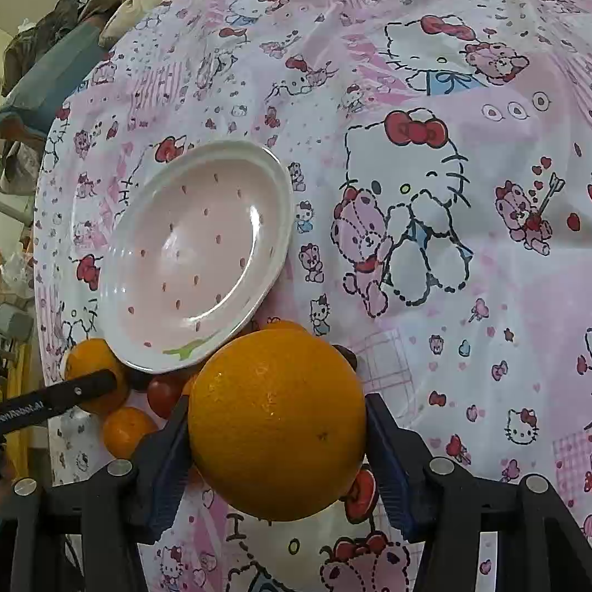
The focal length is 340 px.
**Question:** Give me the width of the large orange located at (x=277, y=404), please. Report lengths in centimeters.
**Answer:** That'd be about 5 cm.

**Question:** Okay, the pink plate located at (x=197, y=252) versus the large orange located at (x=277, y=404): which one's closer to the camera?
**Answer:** The large orange sits closer.

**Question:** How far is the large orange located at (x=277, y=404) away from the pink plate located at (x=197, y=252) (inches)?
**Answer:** Just about 8 in.

